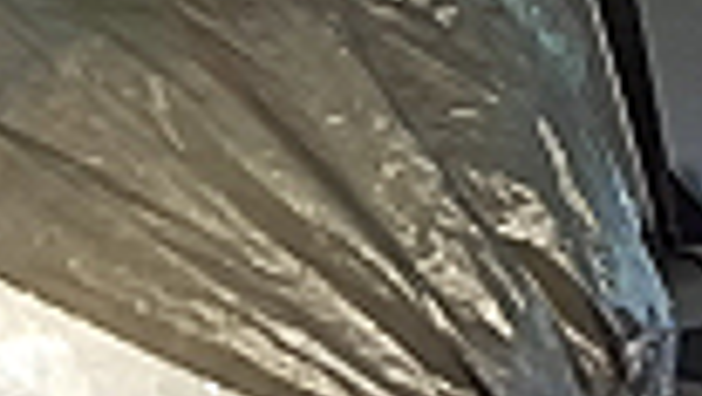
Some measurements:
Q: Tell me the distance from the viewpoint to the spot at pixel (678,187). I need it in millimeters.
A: 449
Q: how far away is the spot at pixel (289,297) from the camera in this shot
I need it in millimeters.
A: 130
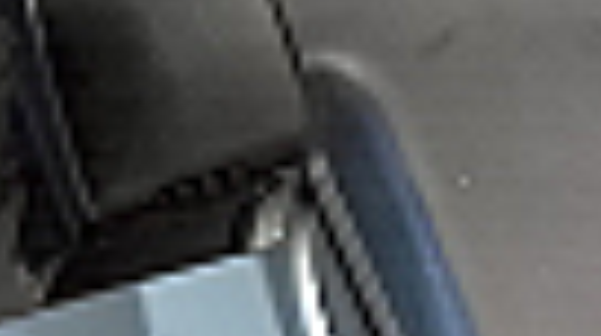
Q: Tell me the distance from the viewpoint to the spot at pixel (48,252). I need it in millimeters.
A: 484
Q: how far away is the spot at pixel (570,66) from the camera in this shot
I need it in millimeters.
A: 381
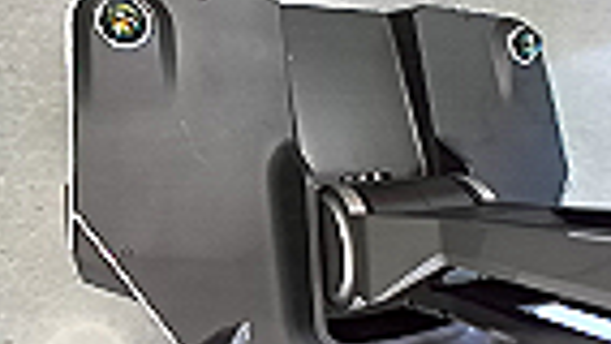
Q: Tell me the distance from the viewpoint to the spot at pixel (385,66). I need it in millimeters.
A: 553
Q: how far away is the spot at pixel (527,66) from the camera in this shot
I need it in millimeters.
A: 587
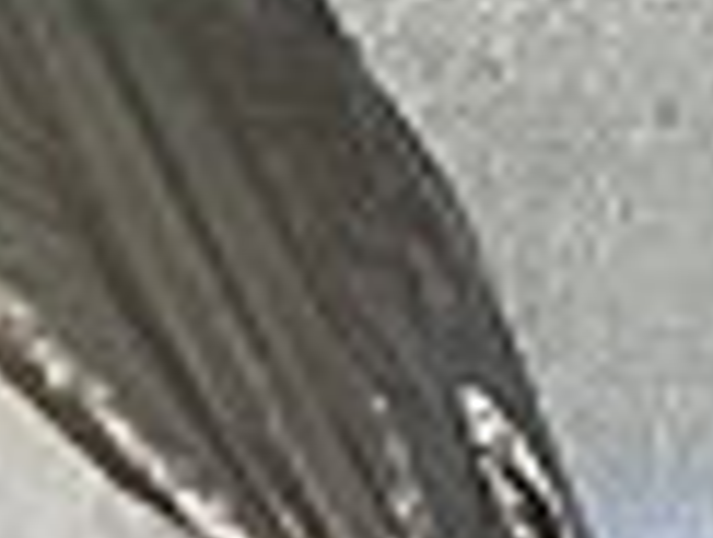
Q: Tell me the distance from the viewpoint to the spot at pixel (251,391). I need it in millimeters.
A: 127
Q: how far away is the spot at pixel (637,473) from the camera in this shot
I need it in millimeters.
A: 830
